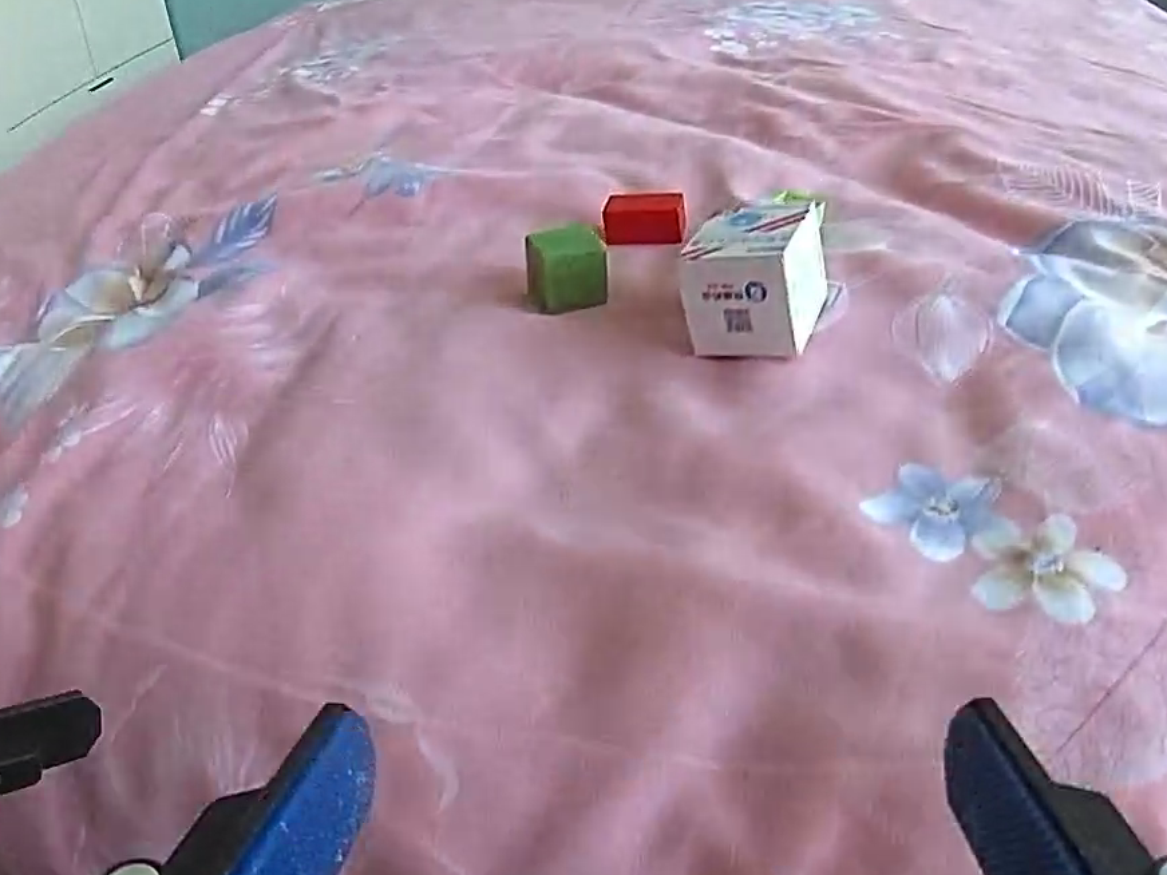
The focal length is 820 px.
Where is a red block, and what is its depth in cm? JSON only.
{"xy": [639, 218], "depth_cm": 40.3}
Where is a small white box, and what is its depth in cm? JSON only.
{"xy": [750, 266], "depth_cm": 29.2}
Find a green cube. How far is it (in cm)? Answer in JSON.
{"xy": [565, 261], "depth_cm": 35.2}
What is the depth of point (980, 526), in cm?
23.6
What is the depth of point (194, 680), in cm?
21.8
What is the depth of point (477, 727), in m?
0.206
